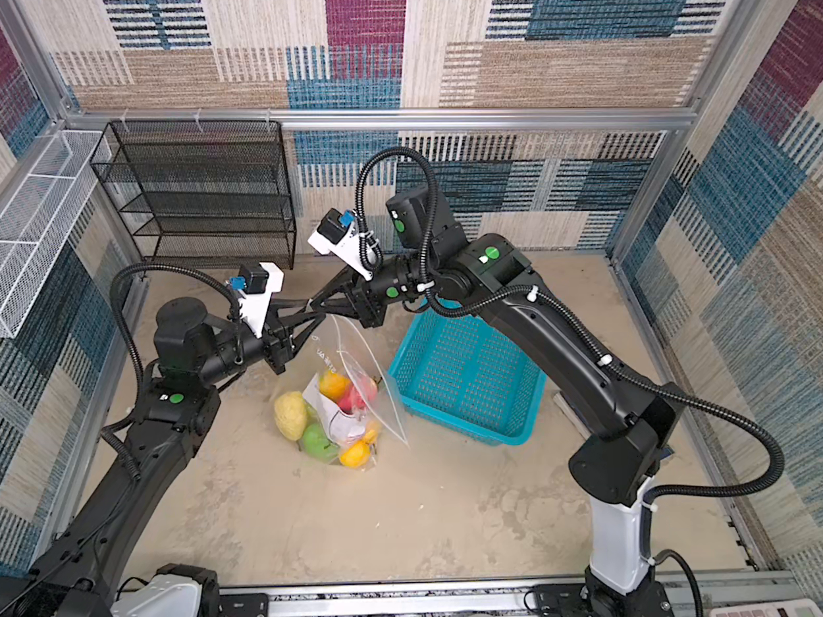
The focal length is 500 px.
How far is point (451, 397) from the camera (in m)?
1.000
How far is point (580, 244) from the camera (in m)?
1.256
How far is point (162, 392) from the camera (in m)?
0.589
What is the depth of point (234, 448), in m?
0.941
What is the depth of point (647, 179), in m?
1.086
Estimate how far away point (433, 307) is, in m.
0.552
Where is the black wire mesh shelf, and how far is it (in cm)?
(179, 187), 110.6 cm
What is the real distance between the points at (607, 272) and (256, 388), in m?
0.858
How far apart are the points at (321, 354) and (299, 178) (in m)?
0.504
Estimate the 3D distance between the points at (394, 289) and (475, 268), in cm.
12.3
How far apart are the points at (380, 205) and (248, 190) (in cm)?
30.1
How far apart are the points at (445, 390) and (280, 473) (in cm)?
35.7
